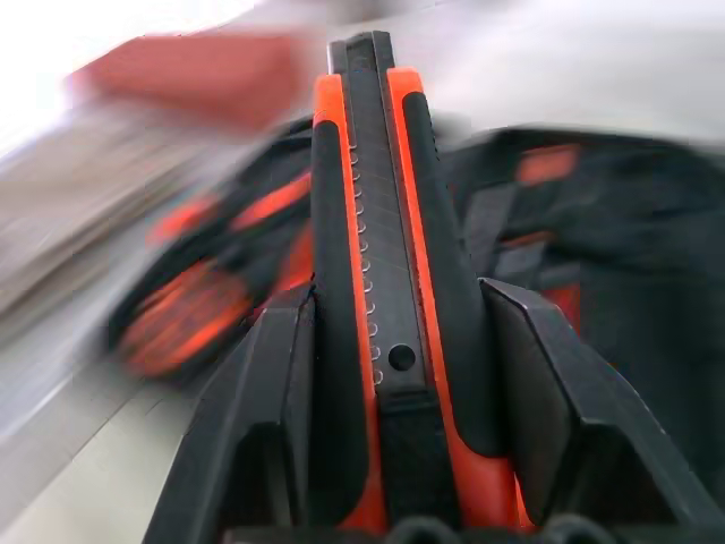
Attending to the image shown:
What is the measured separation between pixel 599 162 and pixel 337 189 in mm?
231

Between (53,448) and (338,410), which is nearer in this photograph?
(338,410)

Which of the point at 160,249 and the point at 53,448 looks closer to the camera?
the point at 53,448

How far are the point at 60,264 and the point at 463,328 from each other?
0.299 m

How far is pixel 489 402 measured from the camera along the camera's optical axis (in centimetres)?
7.3

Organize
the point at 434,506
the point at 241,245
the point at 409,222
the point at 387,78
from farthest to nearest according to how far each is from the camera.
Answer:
the point at 241,245, the point at 387,78, the point at 409,222, the point at 434,506

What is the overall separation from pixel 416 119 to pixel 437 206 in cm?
2.7

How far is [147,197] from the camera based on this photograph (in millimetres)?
321

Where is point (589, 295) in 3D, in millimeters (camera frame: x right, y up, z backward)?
(106, -9, -204)

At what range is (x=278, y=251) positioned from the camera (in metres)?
0.253

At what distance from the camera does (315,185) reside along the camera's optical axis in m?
0.101

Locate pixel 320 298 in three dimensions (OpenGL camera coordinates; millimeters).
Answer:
(-8, -5, -85)

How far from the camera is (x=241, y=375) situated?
0.208 ft

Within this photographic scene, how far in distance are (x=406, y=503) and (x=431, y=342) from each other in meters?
0.026

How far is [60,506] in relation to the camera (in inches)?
7.94

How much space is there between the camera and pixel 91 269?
29.7 cm

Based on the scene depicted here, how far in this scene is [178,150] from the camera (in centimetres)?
34.9

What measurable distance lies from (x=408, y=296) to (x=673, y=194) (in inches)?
9.19

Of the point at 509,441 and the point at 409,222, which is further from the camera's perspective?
the point at 409,222

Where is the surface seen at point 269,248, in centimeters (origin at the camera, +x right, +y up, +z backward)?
(-5.2, 1.5, -25.5)

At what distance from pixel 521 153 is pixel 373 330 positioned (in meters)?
0.246

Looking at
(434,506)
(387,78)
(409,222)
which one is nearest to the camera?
(434,506)

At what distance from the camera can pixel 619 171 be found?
257 millimetres
